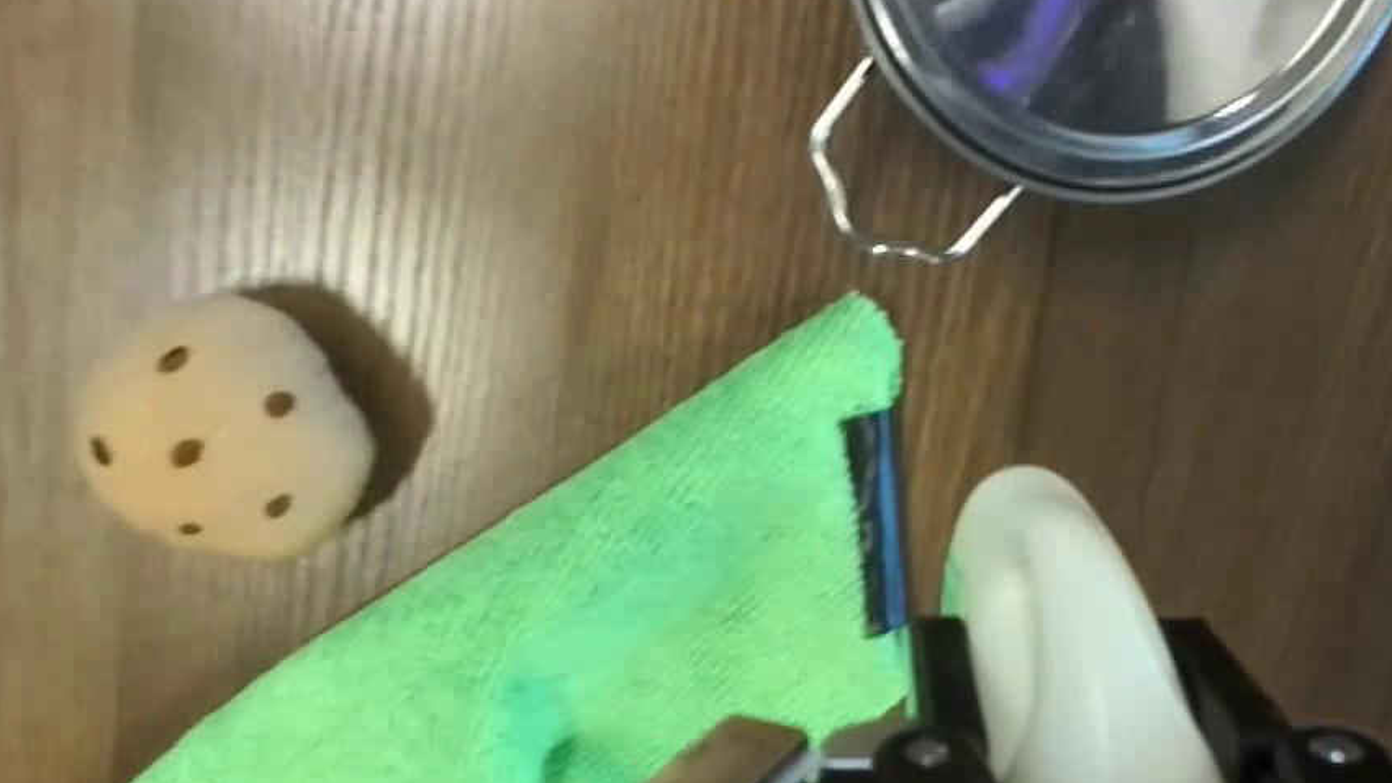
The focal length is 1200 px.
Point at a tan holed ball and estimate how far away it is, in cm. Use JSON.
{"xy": [221, 439], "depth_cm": 21.9}
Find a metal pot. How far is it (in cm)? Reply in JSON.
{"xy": [1109, 87], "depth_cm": 21.0}
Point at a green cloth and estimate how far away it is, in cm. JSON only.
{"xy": [644, 611], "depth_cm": 25.3}
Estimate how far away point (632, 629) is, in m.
0.255
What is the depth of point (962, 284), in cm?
25.2
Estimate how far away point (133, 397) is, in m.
0.218
